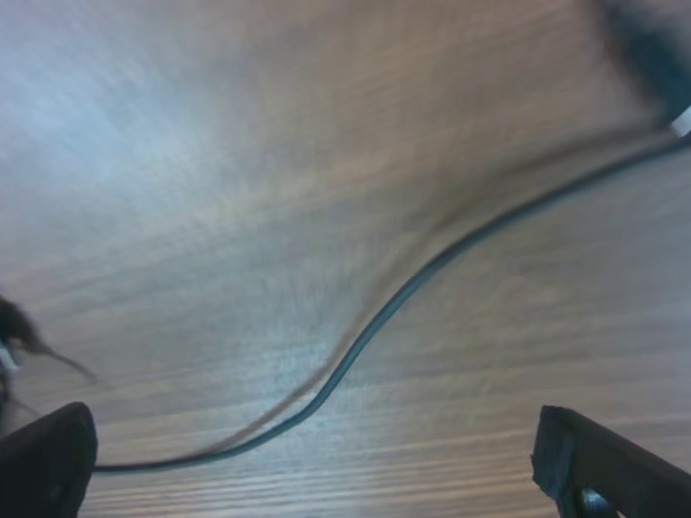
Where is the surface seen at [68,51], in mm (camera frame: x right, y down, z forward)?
(-97, -73, 158)

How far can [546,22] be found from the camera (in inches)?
5.29

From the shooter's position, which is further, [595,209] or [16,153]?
[16,153]

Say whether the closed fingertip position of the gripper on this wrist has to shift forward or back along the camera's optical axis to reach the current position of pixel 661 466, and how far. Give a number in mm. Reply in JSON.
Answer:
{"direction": "back", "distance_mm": 25}

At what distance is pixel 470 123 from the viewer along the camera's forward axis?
149 mm

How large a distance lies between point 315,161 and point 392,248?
0.041m

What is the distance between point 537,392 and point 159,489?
0.206 metres

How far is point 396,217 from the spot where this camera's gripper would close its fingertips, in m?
0.089

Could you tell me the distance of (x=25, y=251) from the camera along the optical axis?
0.197m

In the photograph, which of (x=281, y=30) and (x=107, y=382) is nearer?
(x=281, y=30)

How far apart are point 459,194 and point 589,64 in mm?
52

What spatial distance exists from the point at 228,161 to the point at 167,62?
0.125 feet

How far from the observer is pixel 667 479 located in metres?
0.066

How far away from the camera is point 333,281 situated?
0.592 feet

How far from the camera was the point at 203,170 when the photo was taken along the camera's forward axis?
0.555 feet

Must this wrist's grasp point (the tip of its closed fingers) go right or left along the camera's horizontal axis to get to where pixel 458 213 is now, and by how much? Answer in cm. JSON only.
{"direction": "right", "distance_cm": 4.3}

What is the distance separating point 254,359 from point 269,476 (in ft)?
0.241

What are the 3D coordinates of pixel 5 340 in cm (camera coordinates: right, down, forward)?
(-17.0, 4.1, 22.3)

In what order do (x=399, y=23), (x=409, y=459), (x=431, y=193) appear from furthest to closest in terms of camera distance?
(x=409, y=459) → (x=431, y=193) → (x=399, y=23)

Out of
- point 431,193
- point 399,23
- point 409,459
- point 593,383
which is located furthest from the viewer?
point 409,459

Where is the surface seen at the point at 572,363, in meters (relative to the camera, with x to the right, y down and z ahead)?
(0.085, 0.039, 0.180)

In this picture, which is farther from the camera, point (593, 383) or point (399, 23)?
point (593, 383)

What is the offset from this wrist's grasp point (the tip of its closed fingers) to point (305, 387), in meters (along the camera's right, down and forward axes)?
(-0.013, 0.022, 0.110)

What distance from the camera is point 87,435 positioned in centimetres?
8.9

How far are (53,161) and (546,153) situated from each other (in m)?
0.180

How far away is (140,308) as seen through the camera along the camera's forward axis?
201 millimetres

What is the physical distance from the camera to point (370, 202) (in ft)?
0.540
